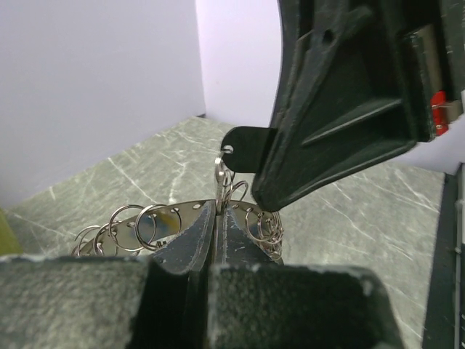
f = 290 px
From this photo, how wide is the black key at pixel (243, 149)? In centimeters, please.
About 2.3 centimeters, judging by the image.
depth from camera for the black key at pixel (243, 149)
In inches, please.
The depth is 5.4 inches.
